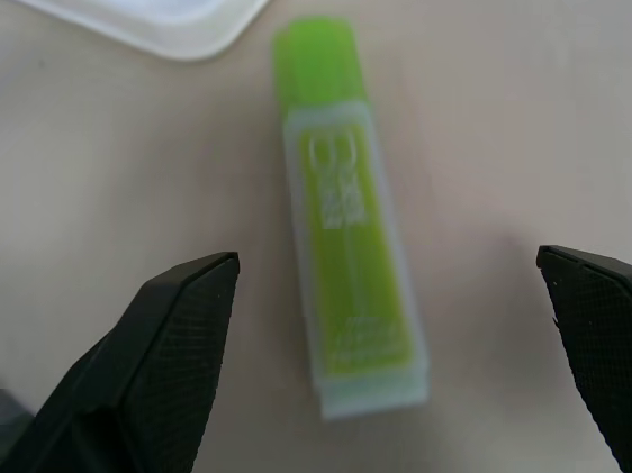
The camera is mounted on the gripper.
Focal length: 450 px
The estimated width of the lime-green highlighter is 0.026 m.
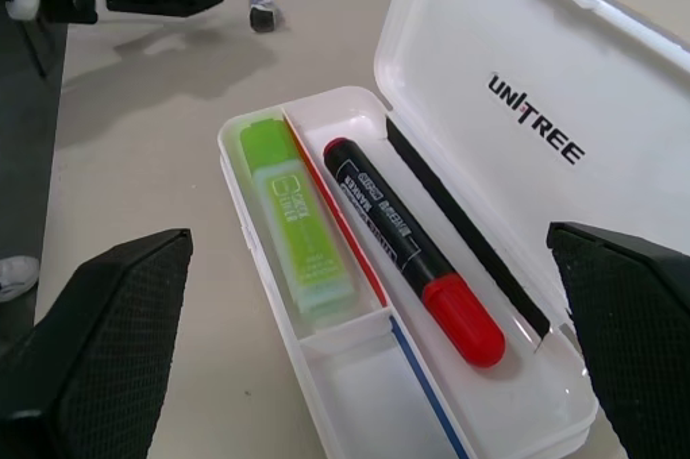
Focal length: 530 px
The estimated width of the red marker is 0.016 m.
